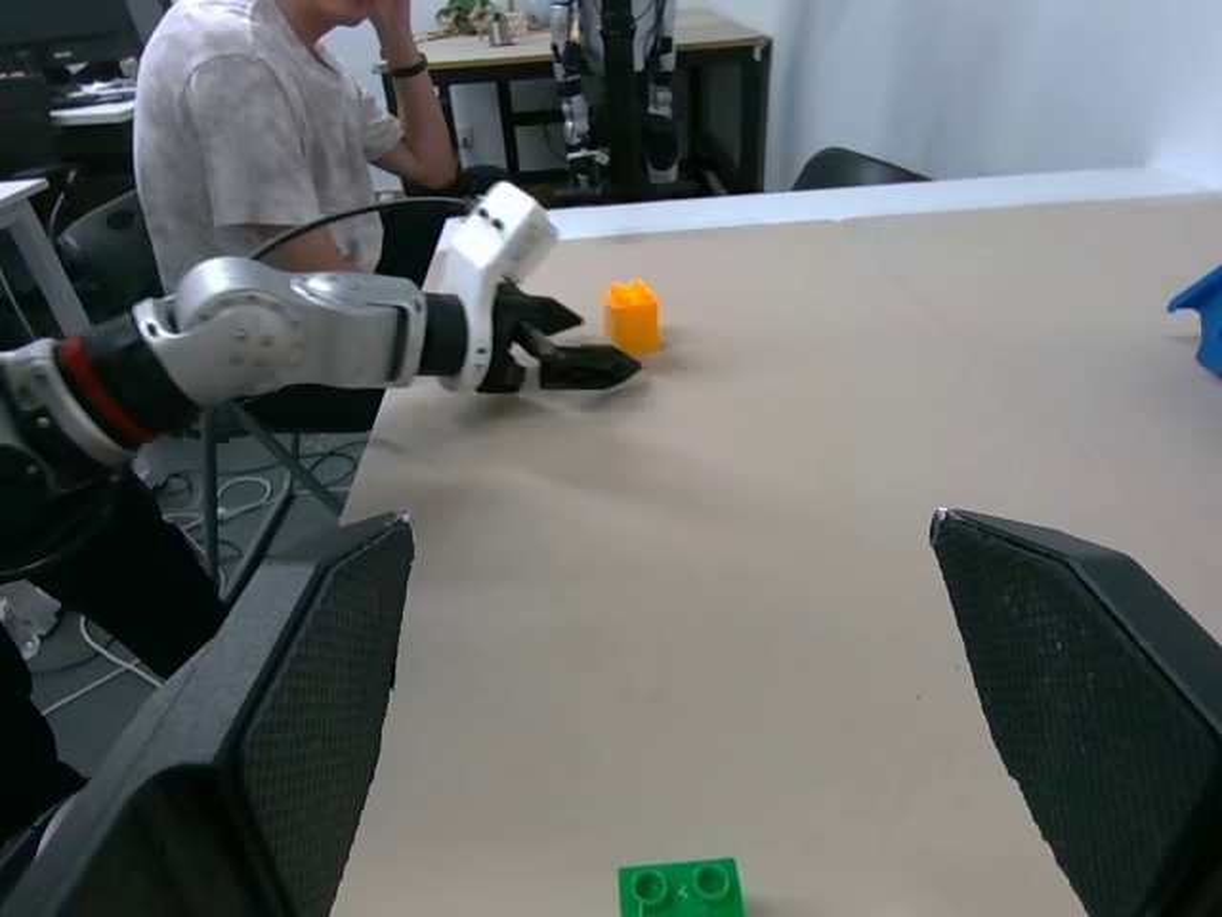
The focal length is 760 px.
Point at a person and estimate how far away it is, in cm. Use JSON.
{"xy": [266, 117], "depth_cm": 82.5}
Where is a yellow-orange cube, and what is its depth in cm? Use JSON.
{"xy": [634, 314], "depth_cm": 51.5}
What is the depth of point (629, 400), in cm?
46.3
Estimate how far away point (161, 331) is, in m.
0.35
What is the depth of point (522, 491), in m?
0.38
